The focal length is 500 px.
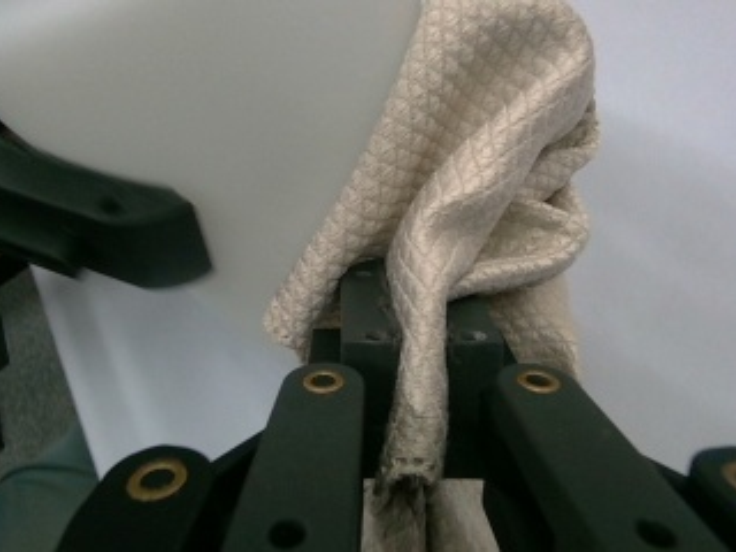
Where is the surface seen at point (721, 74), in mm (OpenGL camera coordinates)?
(124, 71, -177)

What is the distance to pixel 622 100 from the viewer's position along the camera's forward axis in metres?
0.185

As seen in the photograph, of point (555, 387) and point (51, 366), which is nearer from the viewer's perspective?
point (555, 387)

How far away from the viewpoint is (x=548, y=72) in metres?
0.084

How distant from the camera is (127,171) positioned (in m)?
0.113

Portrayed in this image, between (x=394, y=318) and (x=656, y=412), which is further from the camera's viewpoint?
(x=656, y=412)

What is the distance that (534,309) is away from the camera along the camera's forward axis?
9.9cm

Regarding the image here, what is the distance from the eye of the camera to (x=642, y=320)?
0.141 m

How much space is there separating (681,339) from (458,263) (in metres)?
0.085

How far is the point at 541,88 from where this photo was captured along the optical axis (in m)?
0.084

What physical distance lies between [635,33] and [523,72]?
0.513 ft

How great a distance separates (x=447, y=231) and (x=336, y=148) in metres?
0.035

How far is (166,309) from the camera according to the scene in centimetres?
20.3

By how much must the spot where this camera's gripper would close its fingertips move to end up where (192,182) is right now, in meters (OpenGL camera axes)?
(-0.048, 0.028, -0.003)

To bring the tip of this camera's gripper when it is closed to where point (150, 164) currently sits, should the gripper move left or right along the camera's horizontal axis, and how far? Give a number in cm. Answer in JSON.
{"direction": "left", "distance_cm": 5.6}

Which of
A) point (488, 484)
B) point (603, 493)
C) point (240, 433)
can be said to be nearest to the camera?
point (603, 493)

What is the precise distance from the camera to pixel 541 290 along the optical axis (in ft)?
0.331

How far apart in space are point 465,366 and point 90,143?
0.093 metres

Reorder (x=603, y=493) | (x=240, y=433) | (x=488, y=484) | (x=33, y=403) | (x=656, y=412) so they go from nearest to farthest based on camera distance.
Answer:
(x=603, y=493) < (x=488, y=484) < (x=656, y=412) < (x=240, y=433) < (x=33, y=403)

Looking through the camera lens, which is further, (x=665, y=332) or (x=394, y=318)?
(x=665, y=332)

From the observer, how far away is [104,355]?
200 millimetres

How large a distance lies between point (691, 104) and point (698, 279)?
0.234 feet

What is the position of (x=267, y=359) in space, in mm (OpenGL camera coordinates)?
(-35, -29, -174)

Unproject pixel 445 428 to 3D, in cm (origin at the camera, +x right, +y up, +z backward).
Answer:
(1.2, -2.3, -7.7)

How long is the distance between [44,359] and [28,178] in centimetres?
135.1

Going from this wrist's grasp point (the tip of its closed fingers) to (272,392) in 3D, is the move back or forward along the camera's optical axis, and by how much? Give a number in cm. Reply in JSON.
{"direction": "forward", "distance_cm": 5.4}

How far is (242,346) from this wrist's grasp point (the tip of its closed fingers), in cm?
8.8
